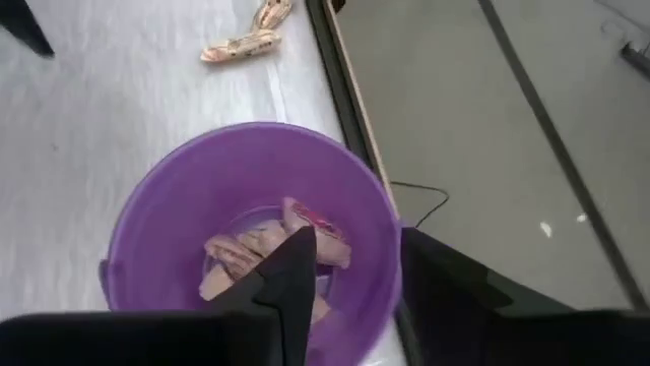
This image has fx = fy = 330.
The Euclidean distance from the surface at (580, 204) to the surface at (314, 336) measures 1.50 m.
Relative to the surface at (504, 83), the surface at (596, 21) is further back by 0.23 m.
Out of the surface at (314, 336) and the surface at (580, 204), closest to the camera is the surface at (314, 336).
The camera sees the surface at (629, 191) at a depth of 1.38 m.
